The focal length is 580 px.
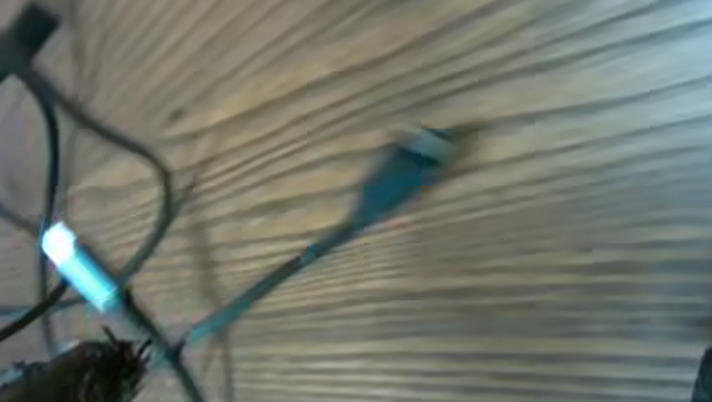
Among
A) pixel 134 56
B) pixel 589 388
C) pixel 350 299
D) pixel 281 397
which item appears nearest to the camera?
pixel 589 388

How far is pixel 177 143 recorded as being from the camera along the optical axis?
0.726 feet

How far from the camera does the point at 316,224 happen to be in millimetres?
175

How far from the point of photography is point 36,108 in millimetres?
311

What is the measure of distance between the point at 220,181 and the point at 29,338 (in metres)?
0.25

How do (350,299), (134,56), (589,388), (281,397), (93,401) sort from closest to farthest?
(93,401), (589,388), (350,299), (281,397), (134,56)

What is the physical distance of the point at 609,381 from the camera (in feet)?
0.39

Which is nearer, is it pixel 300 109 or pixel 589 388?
pixel 589 388

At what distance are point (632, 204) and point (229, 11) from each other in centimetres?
13.7

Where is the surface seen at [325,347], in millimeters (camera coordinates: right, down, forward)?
(-9, 44, 182)

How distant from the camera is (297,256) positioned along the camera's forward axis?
0.18m

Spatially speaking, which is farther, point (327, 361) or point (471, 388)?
point (327, 361)

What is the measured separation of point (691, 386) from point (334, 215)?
3.88 inches

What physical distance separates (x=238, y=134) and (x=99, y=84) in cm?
10.1

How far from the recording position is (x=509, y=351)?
135 millimetres

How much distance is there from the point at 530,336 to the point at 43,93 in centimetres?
27.4

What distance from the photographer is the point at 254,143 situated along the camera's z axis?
0.620 feet

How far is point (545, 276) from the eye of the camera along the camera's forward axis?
125 mm

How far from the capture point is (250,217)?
0.645ft

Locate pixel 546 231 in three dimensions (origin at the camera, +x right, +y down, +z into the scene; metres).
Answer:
(0.041, 0.007, 0.123)

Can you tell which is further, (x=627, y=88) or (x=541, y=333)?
(x=541, y=333)

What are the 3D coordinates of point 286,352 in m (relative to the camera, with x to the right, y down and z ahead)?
(-0.022, 0.049, 0.196)
